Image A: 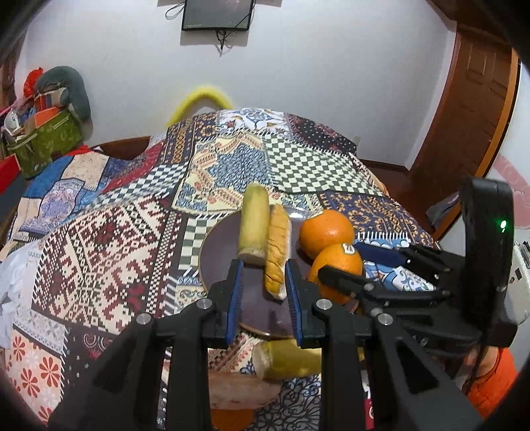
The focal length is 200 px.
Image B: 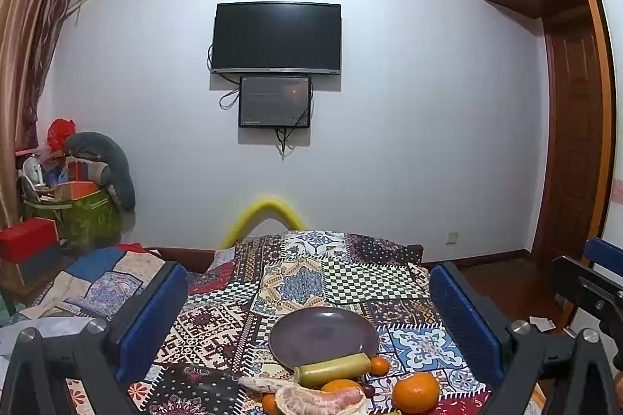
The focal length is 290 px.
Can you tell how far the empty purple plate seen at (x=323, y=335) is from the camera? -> 19.4 in
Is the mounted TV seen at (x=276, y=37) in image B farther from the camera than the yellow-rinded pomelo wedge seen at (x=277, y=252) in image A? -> Yes
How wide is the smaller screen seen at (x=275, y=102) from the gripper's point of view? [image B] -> 15.1 in
